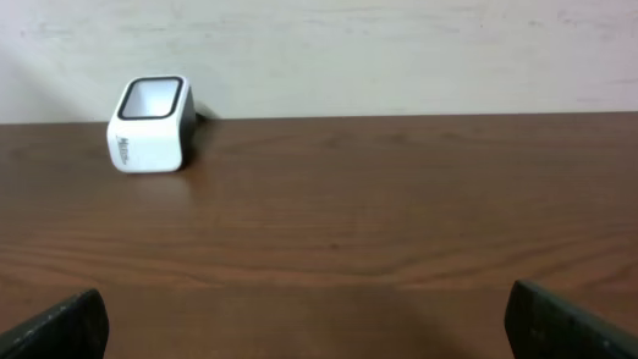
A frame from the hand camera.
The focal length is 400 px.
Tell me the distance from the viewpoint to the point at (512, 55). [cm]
roughly 55 cm
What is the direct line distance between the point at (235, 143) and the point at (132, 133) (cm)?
roughly 14 cm
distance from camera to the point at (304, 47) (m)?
roughly 0.54 m
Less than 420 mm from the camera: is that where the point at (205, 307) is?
yes
